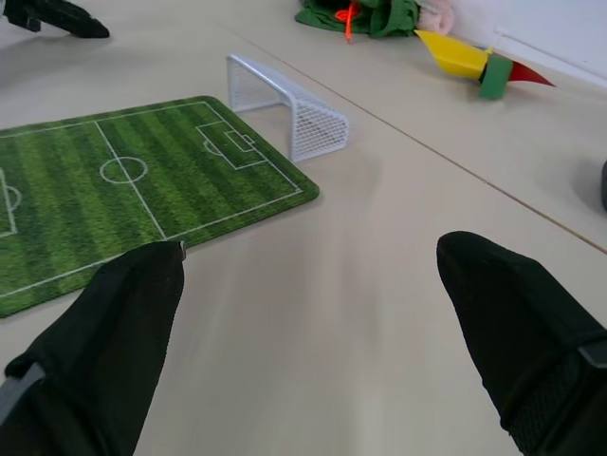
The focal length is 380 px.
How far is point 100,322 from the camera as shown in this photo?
6.3cm

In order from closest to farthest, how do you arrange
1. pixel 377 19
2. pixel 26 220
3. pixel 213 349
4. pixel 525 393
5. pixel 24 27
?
pixel 525 393 → pixel 213 349 → pixel 26 220 → pixel 24 27 → pixel 377 19

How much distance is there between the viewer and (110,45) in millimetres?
490

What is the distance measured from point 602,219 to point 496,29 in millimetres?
531

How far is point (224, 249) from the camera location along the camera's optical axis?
23.4 centimetres

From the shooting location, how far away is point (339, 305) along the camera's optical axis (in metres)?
0.207

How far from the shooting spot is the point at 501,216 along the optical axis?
0.282 meters

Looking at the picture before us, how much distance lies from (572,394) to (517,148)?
37.4 centimetres

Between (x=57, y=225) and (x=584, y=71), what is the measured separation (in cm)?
72.5

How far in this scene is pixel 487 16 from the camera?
674 millimetres

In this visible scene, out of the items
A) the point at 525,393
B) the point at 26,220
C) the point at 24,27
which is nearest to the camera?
the point at 525,393

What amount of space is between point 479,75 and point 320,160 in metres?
0.300

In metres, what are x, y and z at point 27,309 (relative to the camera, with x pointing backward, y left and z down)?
(-0.191, 0.139, 0.044)

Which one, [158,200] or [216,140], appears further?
[216,140]

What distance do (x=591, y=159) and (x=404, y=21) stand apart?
378mm

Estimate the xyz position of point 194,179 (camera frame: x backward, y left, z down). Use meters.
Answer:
(-0.286, 0.078, -0.035)

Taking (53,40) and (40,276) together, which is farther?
(53,40)

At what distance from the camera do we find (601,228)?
27.8cm

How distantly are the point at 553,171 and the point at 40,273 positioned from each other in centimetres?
40.8

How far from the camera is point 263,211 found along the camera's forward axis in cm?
26.4

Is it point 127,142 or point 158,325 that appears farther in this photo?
point 127,142

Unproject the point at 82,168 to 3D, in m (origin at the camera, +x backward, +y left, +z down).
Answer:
(-0.284, 0.164, -0.042)

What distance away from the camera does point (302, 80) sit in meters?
0.461
